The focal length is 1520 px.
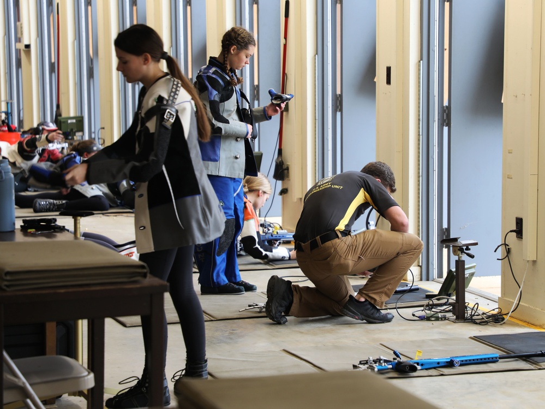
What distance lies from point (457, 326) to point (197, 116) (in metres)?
3.07

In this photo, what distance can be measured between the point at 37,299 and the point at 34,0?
3377 centimetres

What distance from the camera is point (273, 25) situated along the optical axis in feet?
53.8

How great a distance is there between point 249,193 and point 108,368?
185 inches

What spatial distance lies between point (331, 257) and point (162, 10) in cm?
1401

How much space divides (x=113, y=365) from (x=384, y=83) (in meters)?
5.04

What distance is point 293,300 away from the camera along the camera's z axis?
7824mm

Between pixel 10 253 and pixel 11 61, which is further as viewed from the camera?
pixel 11 61

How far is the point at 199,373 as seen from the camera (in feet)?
16.9

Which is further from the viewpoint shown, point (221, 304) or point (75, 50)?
point (75, 50)

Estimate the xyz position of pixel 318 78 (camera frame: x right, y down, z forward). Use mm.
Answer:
(410, -1129, 13609)

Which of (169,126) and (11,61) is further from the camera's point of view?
(11,61)

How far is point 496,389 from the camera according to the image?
5641 millimetres

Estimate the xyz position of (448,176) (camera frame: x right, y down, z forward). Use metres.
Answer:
(1.22, -0.20, 10.52)

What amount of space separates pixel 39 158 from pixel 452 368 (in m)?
15.3

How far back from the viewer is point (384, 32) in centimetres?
1080

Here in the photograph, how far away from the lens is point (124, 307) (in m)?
3.18

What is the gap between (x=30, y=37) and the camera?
36780mm

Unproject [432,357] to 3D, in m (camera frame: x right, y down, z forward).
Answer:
(0.68, 0.65, 6.43)

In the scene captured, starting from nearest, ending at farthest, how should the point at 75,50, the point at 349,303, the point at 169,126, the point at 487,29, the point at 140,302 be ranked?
the point at 140,302, the point at 169,126, the point at 349,303, the point at 487,29, the point at 75,50

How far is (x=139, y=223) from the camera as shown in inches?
191

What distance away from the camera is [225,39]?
840cm

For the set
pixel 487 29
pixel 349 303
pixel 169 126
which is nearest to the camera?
pixel 169 126
